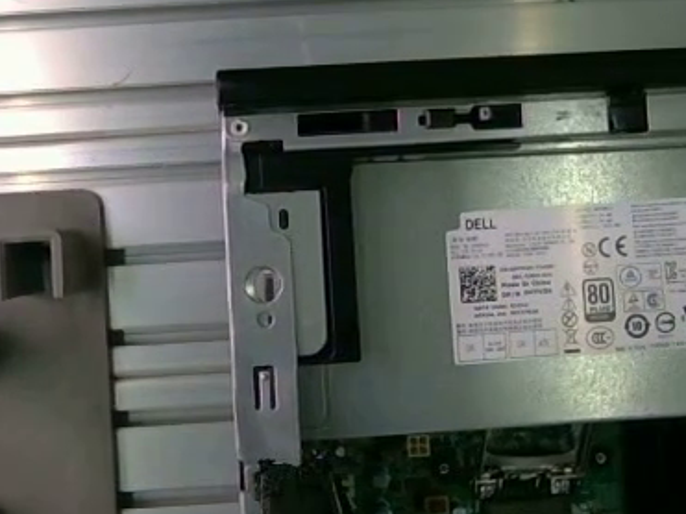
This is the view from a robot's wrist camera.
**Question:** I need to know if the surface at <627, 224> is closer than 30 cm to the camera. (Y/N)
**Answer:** Y.

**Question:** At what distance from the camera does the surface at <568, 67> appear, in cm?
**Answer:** 19.9 cm.

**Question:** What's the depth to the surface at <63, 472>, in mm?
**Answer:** 347 mm or so.

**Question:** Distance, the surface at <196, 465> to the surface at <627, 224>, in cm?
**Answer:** approx 23.7 cm

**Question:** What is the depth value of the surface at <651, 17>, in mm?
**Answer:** 382 mm.

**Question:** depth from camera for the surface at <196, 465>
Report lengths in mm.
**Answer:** Maybe 360 mm.

